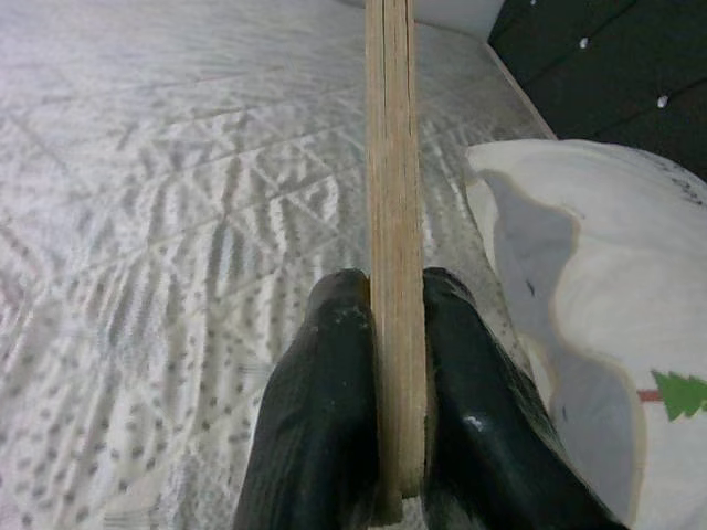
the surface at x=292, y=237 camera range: 539 millimetres.
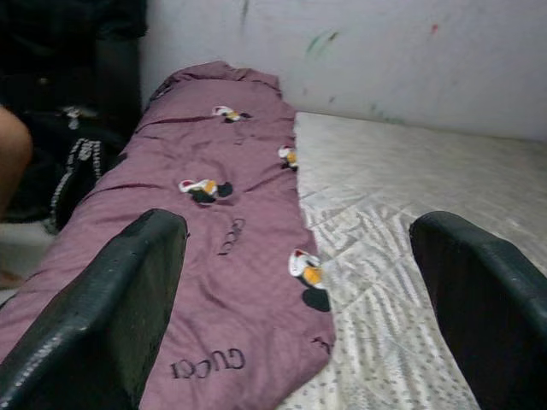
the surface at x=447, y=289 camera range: 85 millimetres.
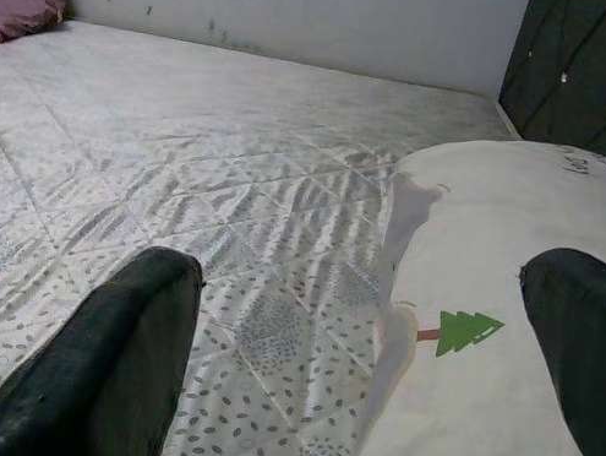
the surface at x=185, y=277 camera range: 91 millimetres.
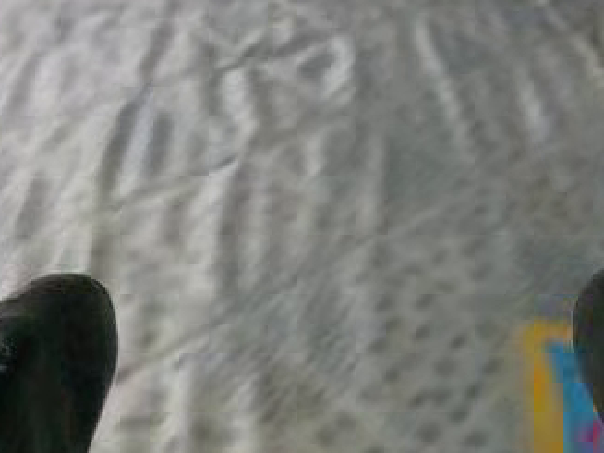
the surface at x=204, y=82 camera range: 510 millimetres.
